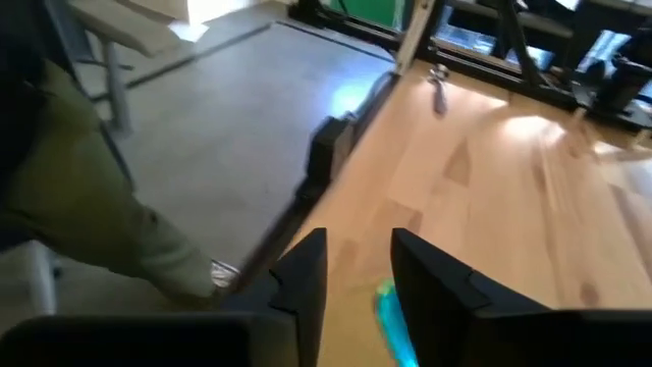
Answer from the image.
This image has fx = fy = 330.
Measured from the camera, the spoon near column 438, row 86 is 56.0 cm away.
The estimated distance from pixel column 545, row 254 to the spoon near column 438, row 86 is 34.1 cm.
The distance from the camera to pixel column 239, row 112 is 202.1 cm.
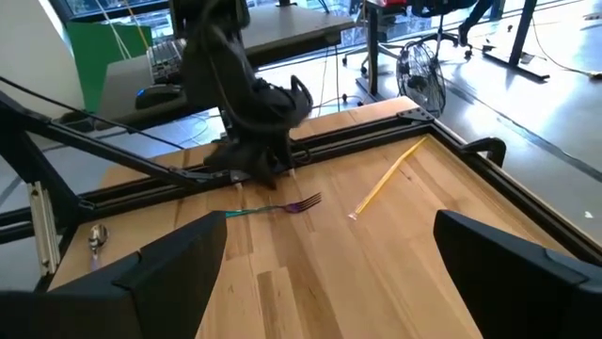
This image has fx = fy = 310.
Measured from the camera, the fork near column 273, row 207 is 53.6 cm away.
The estimated distance from the fork near column 273, row 207 to pixel column 322, row 298 is 19.1 cm.
The distance from the camera to pixel column 190, row 217 is 54.7 cm.
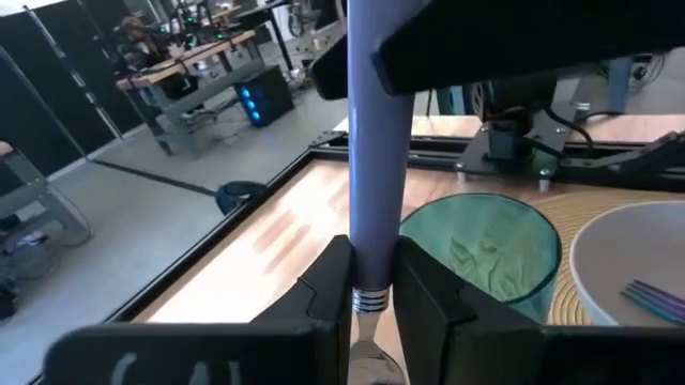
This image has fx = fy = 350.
Measured from the camera, the lilac handle near column 380, row 140 is 8.1 cm away.
The estimated distance from the lilac handle near column 380, row 140 to pixel column 486, row 196 is 15.8 cm.
The distance from the camera to pixel column 365, row 201 is 8.9 cm.
